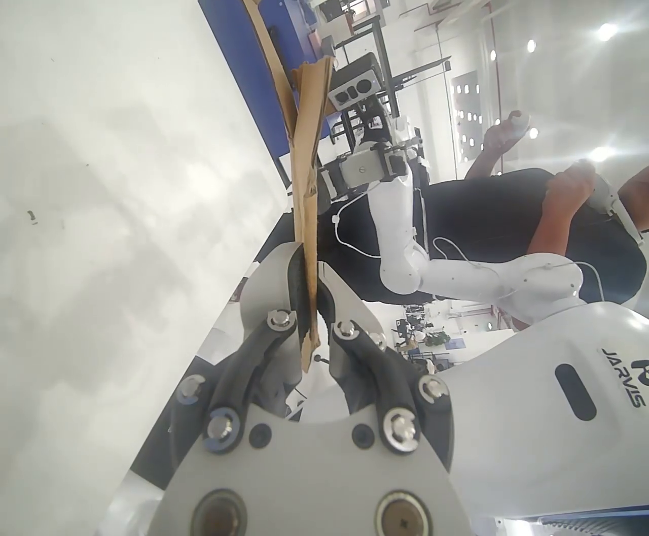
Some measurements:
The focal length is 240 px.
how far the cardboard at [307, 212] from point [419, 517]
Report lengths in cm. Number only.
10.6
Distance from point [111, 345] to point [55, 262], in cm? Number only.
8.7
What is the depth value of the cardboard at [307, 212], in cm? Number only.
11.4
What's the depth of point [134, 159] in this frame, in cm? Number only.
27.9
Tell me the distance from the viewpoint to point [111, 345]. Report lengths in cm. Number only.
21.9
